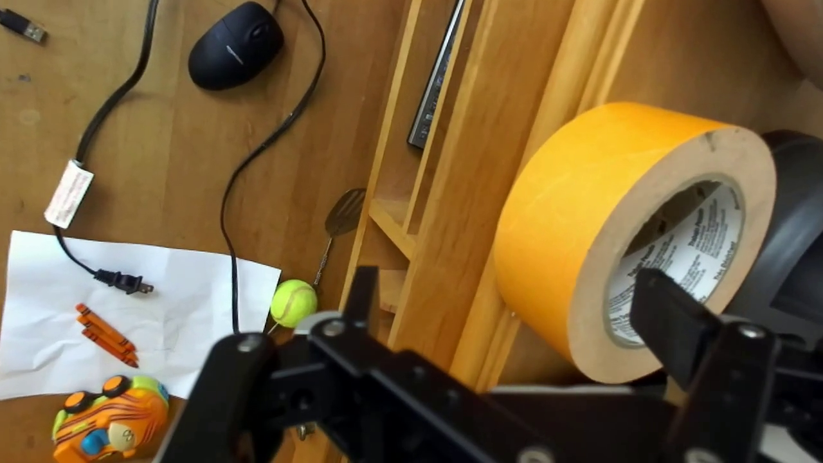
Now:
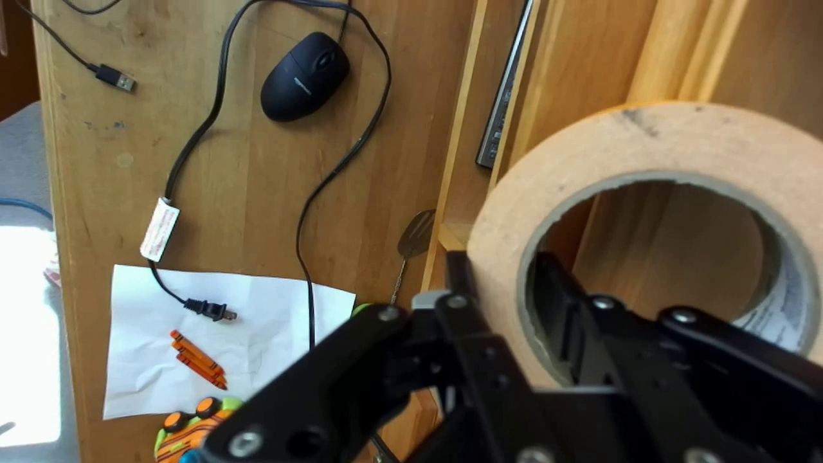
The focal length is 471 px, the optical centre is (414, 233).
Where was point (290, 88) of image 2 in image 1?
[221, 56]
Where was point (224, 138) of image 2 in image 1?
[145, 102]
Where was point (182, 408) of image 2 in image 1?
[86, 387]
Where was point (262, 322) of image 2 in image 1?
[180, 296]
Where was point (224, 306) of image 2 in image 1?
[139, 278]
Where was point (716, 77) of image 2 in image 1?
[617, 68]
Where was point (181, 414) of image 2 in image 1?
[85, 393]
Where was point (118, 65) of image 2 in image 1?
[27, 12]
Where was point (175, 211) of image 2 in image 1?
[88, 175]
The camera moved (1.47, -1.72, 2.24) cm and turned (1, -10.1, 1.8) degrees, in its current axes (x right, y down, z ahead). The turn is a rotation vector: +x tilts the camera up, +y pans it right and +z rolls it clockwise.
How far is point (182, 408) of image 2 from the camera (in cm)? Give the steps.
In image 1: (86, 387)
Lens distortion: small
Without the rotation = (86, 387) rotated by (-1, 10.1, -1.8) degrees = (200, 389)
Parallax in y = 389 - 408 = -19 px
Pixels from centre = 389 - 233 = 156 px
Depth = (focal length × move down - pixels from centre × move ahead) / parallax = (471 × (-1.72) - 156 × 2.24) / (-19) = (-810.12 - 349.44) / (-19) = -1159.56 / (-19) = 61.0 cm
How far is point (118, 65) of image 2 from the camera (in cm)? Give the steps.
In image 1: (27, 12)
Lens distortion: small
Without the rotation = (27, 12) rotated by (-1, 10.1, -1.8) degrees = (146, 56)
Parallax in x = 146 - 118 = 28 px
Pixels from centre = 146 - 414 = -268 px
Depth = (focal length × move right - pixels from centre × move ahead) / parallax = (471 × 1.47 - (-268) × 2.24) / 28 = (692.37 - (-600.32)) / 28 = 1292.69 / 28 = 46.2 cm
